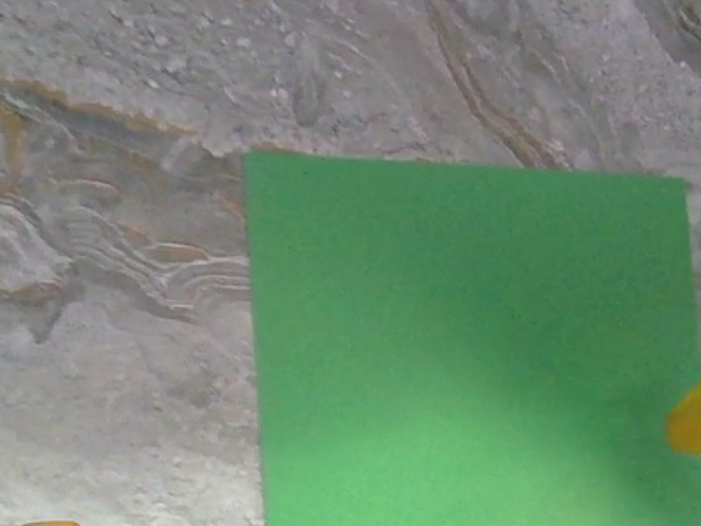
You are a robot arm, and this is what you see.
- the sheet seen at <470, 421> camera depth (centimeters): 23.6
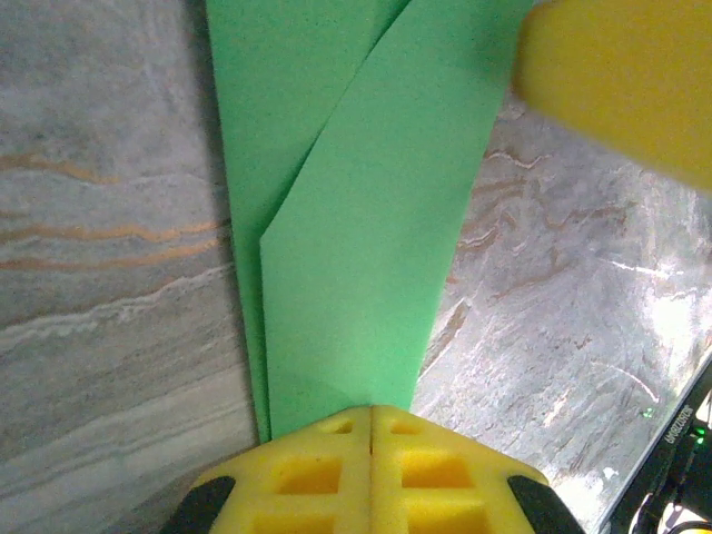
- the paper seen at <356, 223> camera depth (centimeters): 7.6
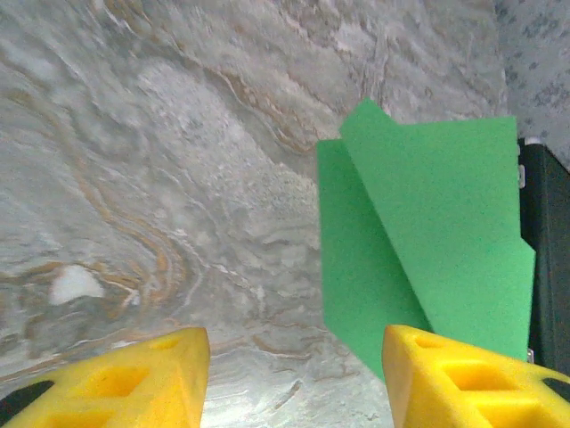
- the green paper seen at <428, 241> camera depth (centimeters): 15.8
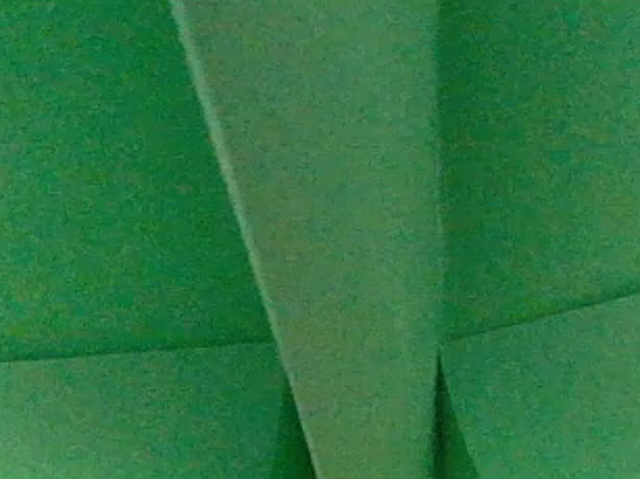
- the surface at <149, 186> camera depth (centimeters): 8.1
